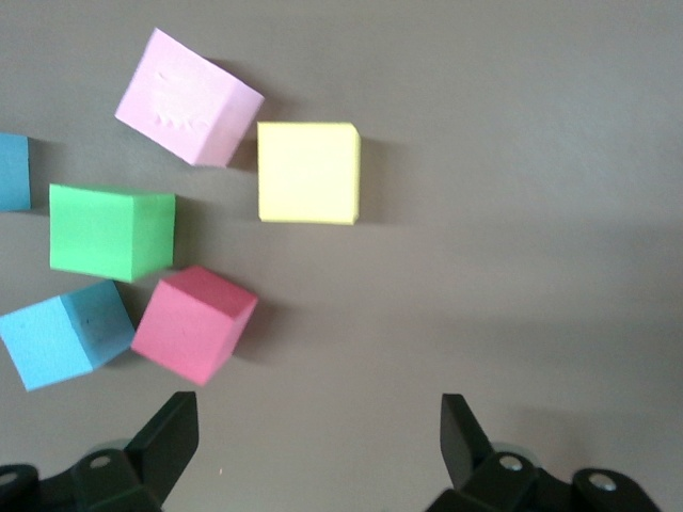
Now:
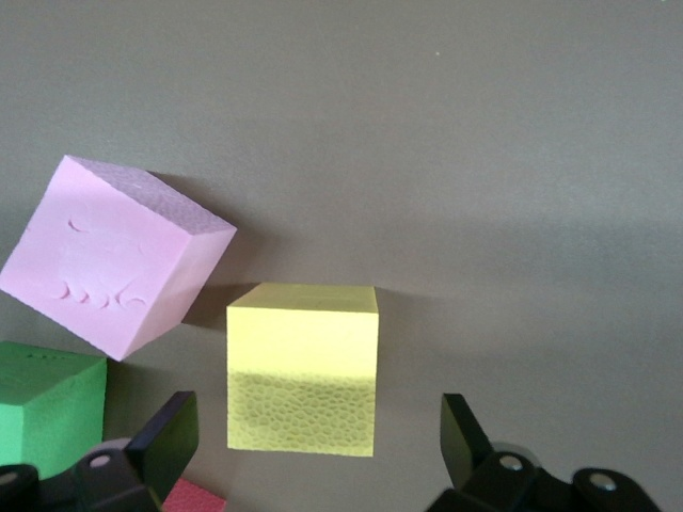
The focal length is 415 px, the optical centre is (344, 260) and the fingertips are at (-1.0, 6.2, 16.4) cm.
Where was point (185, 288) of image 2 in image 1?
[230, 128]
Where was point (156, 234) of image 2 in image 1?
[212, 78]
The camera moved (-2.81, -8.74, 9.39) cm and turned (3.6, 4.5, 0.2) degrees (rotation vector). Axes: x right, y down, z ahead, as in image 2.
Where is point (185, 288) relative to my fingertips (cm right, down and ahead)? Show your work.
Same point in image 1: (230, 128)
Lens distortion: small
With the camera's turn undone = (230, 128) rotated by (-3.6, -4.5, -0.2) degrees = (196, 154)
Disparity in y = 154 - 288 = -134 px
Pixels from centre = 154 - 260 = -106 px
Depth = (focal length * move down - pixels from centre * move ahead) / disparity = (415 * (-8.74) - (-106) * 9.39) / (-134) = (-3627.1 - (-995.34)) / (-134) = -2631.76 / (-134) = 19.6 cm
Right of the camera = (x - centre x) * depth / focal length = (185 - 344) * 19.6 / 415 = -7.5 cm
Down from the camera = (y - centre y) * depth / focal length = (288 - 260) * 19.6 / 415 = 1.3 cm
From the fingertips = (right, down, depth) - fingertips = (-7.5, 1.3, 19.6) - (-1.0, 6.2, 16.4) = (-6.5, -4.9, 3.2) cm
Between the fingers? no
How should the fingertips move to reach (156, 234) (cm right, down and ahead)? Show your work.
Same point in image 1: (212, 78)
Lens distortion: small
With the camera's turn undone = (212, 78) rotated by (-3.6, -4.5, -0.2) degrees = (178, 104)
Disparity in y = 104 - 234 = -130 px
Pixels from centre = 104 - 260 = -156 px
Depth = (focal length * move down - pixels from centre * move ahead) / disparity = (415 * (-8.74) - (-156) * 9.39) / (-130) = (-3627.1 - (-1464.84)) / (-130) = -2162.26 / (-130) = 16.6 cm
Right of the camera = (x - centre x) * depth / focal length = (156 - 344) * 16.6 / 415 = -7.5 cm
Down from the camera = (y - centre y) * depth / focal length = (234 - 260) * 16.6 / 415 = -1.0 cm
From the fingertips = (right, down, depth) - fingertips = (-7.5, -1.0, 16.6) - (-1.0, 6.2, 16.4) = (-6.5, -7.2, 0.2) cm
Between the fingers? no
